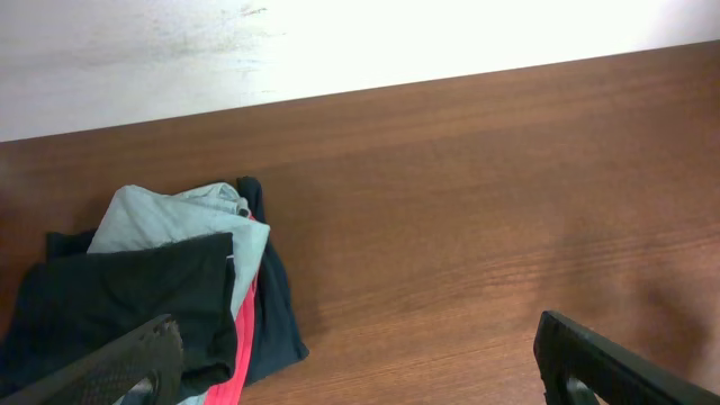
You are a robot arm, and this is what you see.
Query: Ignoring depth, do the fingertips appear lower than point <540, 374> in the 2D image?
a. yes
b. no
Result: b
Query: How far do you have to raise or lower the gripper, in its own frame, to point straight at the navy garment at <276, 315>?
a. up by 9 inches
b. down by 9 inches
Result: b
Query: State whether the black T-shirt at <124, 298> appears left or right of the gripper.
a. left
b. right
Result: a
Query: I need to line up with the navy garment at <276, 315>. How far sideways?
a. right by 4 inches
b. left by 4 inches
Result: b
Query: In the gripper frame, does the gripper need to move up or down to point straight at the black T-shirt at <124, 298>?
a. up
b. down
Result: b
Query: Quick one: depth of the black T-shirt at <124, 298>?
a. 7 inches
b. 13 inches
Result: b
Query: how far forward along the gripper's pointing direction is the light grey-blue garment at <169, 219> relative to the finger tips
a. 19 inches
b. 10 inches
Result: b
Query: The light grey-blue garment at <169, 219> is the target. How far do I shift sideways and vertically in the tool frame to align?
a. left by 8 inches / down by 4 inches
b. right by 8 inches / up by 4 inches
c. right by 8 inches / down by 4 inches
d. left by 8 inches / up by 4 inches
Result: a
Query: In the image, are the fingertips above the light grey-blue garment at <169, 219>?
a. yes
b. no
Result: b
